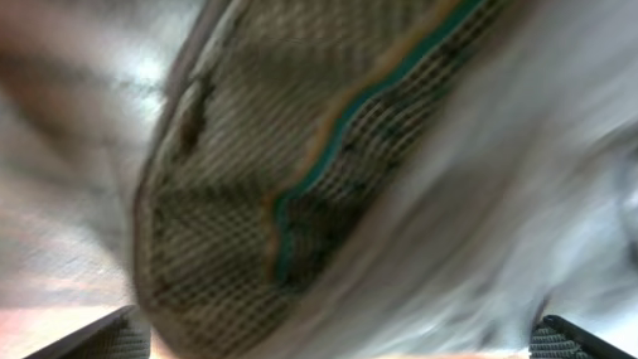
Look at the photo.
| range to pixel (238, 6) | 2 in. |
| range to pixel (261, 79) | 2 in. |
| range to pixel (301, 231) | 3 in. |
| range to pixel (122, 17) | 2 in. |
